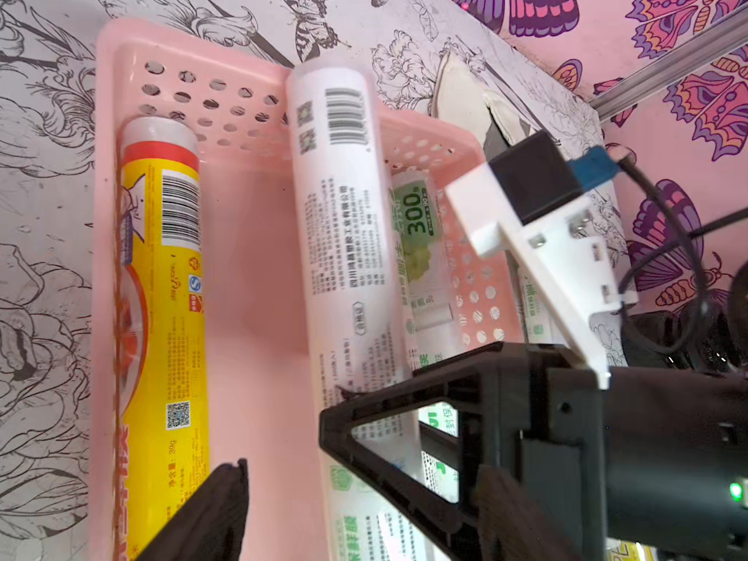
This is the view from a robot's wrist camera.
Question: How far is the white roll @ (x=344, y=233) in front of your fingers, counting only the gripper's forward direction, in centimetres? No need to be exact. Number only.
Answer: 10

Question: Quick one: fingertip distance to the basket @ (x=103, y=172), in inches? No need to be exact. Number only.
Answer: 6

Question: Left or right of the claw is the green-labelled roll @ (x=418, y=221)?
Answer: right

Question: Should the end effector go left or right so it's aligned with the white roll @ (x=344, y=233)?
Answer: left

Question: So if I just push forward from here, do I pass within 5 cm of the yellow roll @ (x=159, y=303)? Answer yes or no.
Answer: no

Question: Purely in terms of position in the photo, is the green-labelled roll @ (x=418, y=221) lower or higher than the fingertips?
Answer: higher

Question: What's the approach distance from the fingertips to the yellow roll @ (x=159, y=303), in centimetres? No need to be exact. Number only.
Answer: 10

